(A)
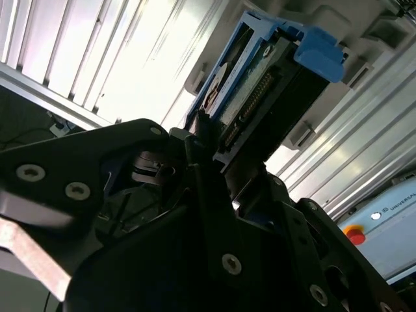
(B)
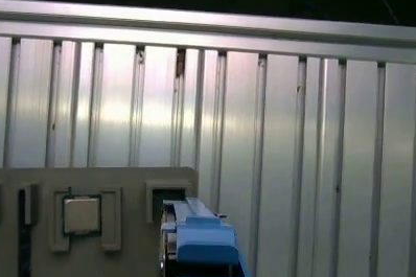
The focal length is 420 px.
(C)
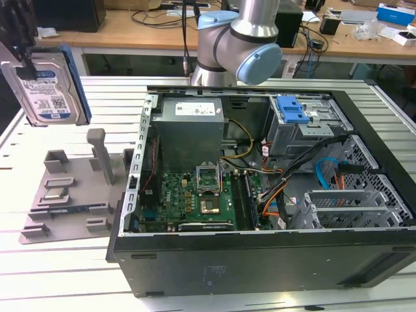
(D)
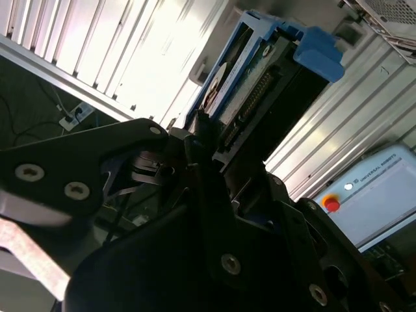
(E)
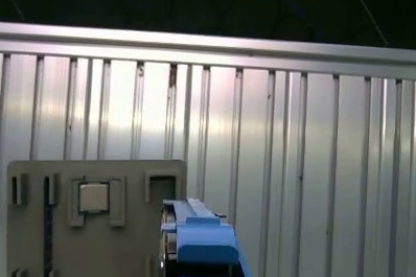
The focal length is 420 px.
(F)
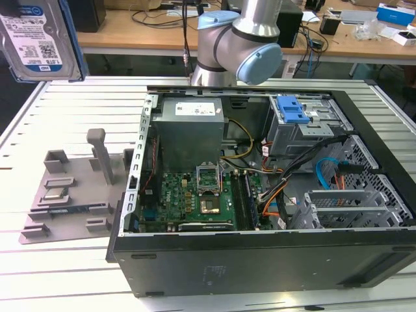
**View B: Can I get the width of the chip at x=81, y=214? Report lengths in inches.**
approx. 1.3 inches

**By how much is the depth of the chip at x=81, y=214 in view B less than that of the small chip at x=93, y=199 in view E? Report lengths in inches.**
3.8 inches

